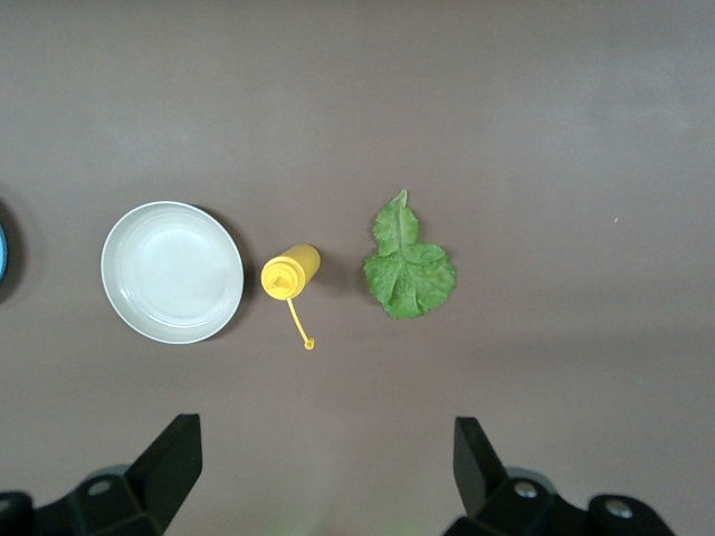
lateral gap from the gripper to the leaf at pixel (410, 274) ... right 82 millimeters
Up/down to aim the fingers at the yellow squeeze bottle at pixel (286, 274) (camera frame) ... up
lateral move to align with the yellow squeeze bottle at pixel (286, 274) ... left 62 millimeters
